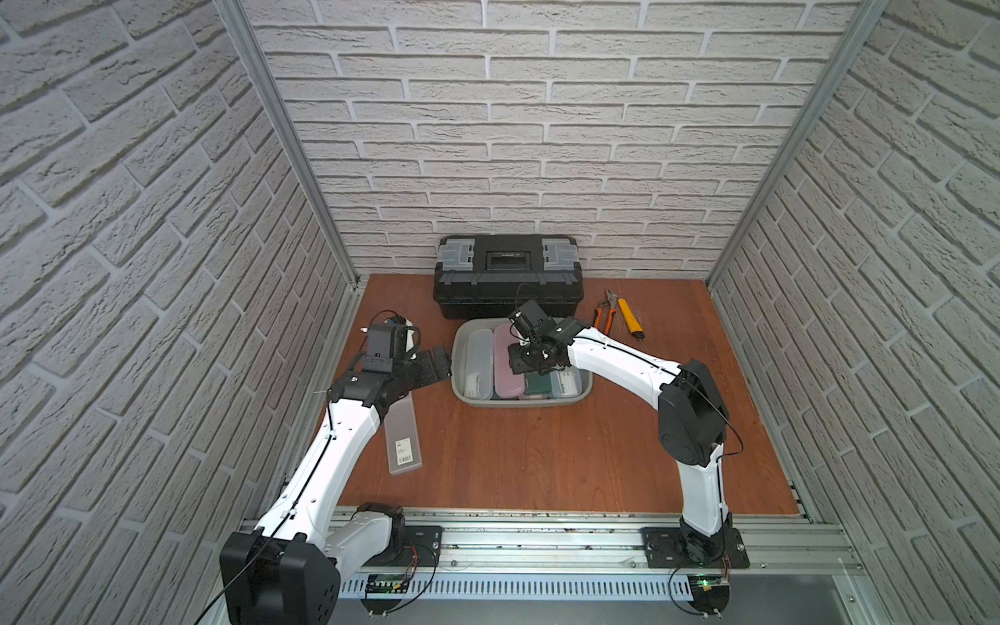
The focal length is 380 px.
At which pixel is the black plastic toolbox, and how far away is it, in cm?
(515, 274), 99.8 cm
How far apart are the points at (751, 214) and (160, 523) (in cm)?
143.0
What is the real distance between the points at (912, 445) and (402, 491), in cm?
95.1
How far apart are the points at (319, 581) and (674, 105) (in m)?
1.053
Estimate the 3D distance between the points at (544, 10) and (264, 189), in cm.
68.8
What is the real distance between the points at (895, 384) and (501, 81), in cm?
95.6
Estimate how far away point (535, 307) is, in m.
0.730
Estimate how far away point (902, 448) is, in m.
0.655
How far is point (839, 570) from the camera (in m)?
0.741
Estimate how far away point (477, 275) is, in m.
1.006
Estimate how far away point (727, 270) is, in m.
1.189
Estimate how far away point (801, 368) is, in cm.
88.3
